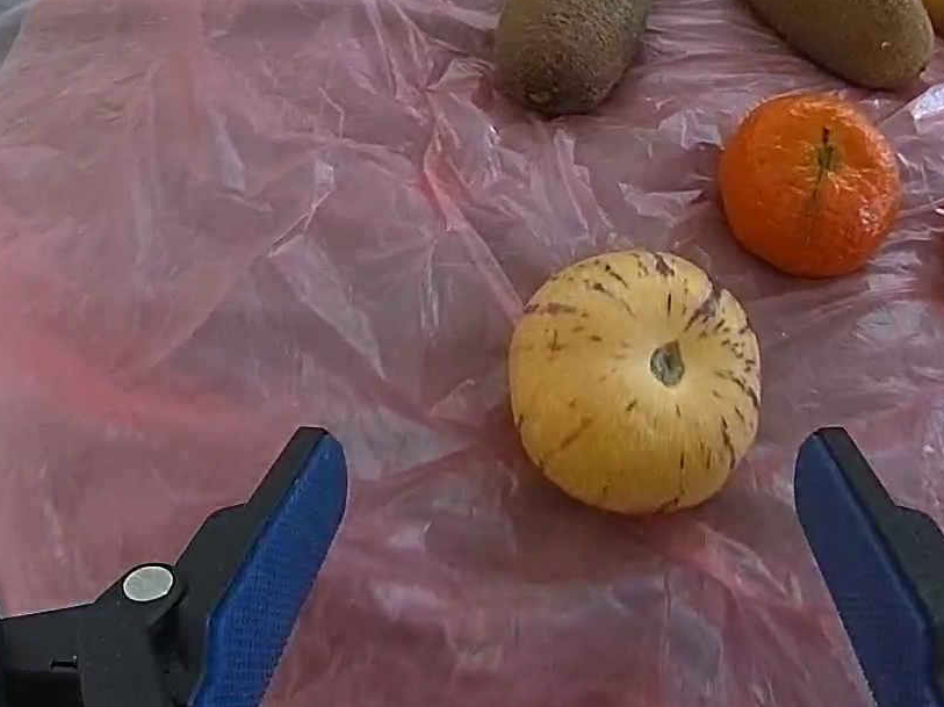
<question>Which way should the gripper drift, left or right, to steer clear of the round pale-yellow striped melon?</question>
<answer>left</answer>
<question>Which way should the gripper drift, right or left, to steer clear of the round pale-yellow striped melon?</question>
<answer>left</answer>
